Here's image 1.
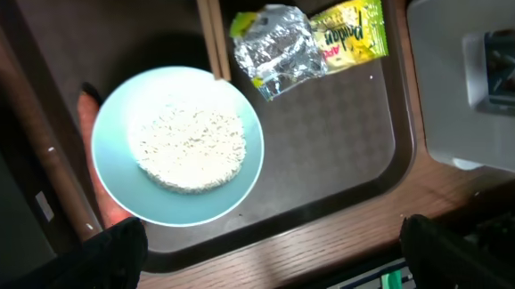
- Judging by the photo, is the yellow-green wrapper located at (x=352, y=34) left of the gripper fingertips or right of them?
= right
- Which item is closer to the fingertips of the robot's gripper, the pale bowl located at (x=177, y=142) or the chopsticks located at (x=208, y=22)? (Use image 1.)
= chopsticks
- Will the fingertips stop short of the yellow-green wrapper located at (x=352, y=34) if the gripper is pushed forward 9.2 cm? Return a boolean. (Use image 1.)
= true
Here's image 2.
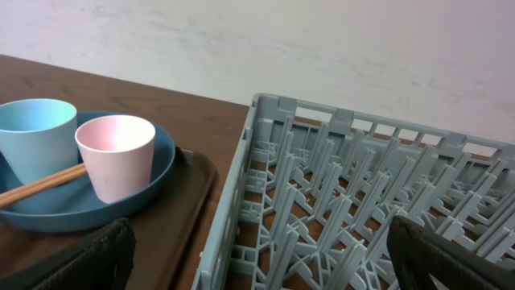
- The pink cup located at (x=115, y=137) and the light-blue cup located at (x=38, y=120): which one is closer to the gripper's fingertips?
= pink cup
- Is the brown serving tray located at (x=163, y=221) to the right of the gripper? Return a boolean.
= false
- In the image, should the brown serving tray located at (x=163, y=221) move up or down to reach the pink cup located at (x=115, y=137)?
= up
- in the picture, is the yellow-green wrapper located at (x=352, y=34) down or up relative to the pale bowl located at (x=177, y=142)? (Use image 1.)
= up
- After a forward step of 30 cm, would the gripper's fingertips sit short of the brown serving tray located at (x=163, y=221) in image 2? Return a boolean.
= false
